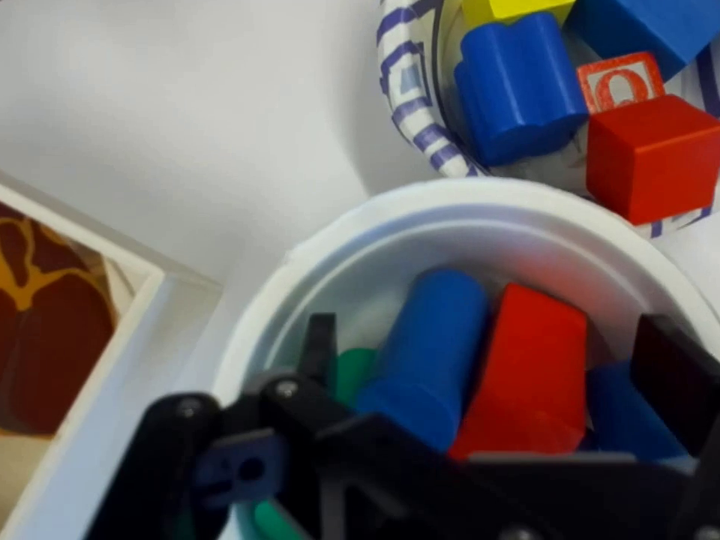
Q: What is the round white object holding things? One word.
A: Bowl
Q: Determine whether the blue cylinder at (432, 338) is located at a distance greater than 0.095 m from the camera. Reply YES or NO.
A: YES
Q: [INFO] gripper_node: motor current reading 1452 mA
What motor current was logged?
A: The logged motor current was 1452 mA.
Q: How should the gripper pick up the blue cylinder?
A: Grip it across its curved sides.
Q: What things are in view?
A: A white bowl and a patterned dish holding colored blocks, a black gripper, and a white-edged box or frame with a brown and yellow pattern inside.
